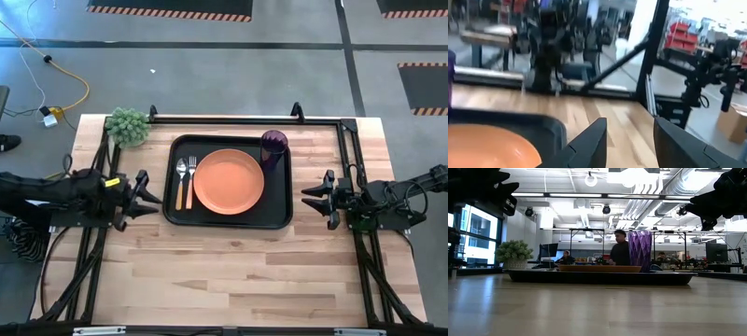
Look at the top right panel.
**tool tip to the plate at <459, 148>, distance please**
Around 15.4 in

